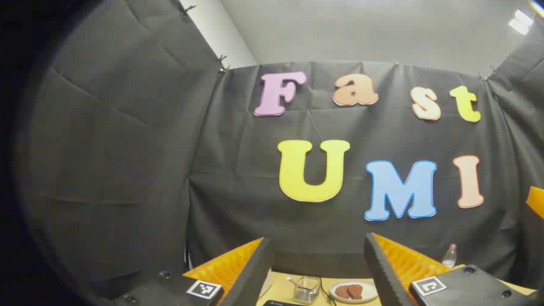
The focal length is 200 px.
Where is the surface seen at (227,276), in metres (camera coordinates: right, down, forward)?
(-0.034, 0.088, 0.099)

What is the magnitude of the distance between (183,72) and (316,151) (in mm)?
936

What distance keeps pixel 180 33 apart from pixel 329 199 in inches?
53.23

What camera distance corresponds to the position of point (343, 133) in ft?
3.014

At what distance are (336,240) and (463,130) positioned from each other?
0.996 m

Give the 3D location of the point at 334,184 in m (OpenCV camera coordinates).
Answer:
(0.282, 0.166, 0.845)

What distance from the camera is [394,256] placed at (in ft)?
0.317

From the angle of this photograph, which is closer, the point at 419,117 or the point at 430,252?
the point at 430,252

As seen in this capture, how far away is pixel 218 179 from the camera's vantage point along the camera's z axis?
3.383 ft

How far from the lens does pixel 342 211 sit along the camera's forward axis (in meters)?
0.806

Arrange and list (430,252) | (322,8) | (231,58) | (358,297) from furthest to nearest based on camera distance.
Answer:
(231,58) > (322,8) > (430,252) > (358,297)

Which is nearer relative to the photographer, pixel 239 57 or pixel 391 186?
pixel 391 186

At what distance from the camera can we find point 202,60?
3.693ft

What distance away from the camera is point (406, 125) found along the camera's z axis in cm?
82.1

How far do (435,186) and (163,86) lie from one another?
1.499 meters

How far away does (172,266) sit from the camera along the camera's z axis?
75.6 centimetres

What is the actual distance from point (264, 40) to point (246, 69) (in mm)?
1221

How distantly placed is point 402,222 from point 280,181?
2.066ft

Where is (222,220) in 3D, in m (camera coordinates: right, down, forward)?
(-0.274, 0.395, 0.952)

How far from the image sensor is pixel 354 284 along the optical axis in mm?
593

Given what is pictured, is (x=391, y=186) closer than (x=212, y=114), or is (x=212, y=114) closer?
(x=391, y=186)

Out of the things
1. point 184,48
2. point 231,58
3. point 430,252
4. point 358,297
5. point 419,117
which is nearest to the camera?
point 358,297

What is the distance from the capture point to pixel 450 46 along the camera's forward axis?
118.0 cm
